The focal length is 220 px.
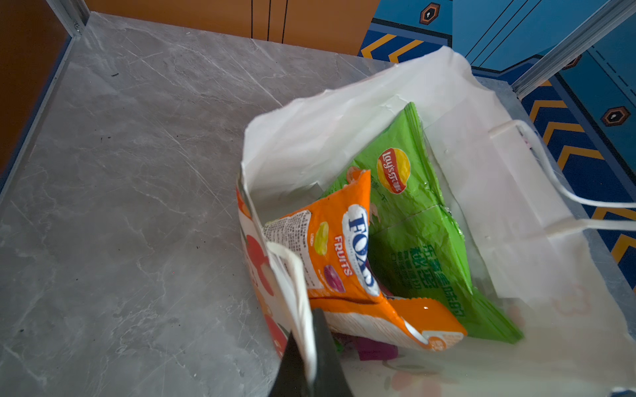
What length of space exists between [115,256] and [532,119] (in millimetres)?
1114

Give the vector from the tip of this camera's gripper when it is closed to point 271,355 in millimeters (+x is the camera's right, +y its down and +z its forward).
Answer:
(-50, 145, 194)

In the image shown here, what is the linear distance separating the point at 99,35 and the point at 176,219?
1.278 ft

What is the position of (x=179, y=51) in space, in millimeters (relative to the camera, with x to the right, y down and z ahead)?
(-267, -271, 451)

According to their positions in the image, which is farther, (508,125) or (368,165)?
(368,165)

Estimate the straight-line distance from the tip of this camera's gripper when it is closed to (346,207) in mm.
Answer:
54

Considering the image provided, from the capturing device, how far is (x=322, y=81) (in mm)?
513

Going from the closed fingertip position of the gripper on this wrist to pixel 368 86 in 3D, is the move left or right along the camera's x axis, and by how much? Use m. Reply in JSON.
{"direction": "right", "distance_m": 0.038}

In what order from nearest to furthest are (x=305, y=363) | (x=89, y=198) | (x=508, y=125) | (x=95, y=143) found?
(x=305, y=363), (x=508, y=125), (x=89, y=198), (x=95, y=143)

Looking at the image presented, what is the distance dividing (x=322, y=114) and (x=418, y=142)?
8.3 centimetres

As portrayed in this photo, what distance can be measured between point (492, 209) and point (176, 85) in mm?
501

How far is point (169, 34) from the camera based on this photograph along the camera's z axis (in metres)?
0.463

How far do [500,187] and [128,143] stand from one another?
1.538ft

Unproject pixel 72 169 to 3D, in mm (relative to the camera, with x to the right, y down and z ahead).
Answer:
(-343, -33, 320)

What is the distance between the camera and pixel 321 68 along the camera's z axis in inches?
20.88

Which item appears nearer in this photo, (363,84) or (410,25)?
(363,84)

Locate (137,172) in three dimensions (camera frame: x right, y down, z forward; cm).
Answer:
(-26.4, -3.1, 34.0)

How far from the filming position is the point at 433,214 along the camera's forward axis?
168mm

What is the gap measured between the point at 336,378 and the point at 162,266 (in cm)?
31.8

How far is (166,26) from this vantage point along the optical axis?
1.542 feet

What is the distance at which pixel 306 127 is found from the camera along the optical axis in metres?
0.140

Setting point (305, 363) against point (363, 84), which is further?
point (363, 84)

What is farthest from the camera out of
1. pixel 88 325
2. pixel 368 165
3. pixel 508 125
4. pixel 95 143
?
pixel 95 143

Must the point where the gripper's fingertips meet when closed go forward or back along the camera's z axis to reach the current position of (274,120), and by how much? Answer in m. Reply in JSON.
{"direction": "forward", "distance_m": 0.018}

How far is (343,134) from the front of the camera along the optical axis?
0.172m

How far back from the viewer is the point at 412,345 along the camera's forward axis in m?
0.117

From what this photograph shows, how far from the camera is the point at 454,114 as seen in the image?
16.5cm
